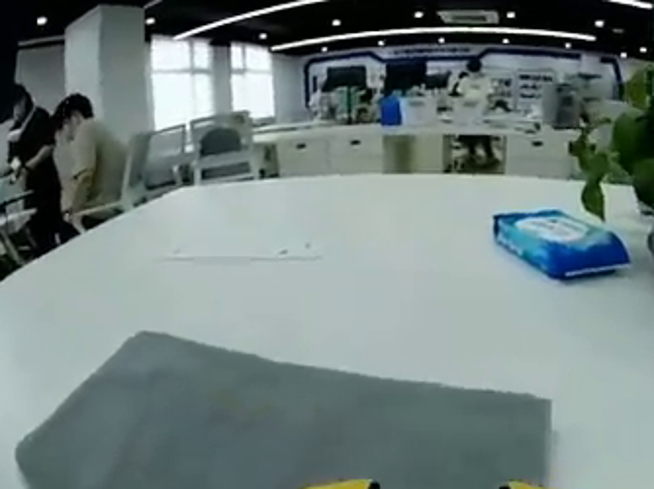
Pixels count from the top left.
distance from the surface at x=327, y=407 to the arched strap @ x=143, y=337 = not in view
est. distance the towel @ x=316, y=476 to the surface at x=568, y=59 = 6.54 m
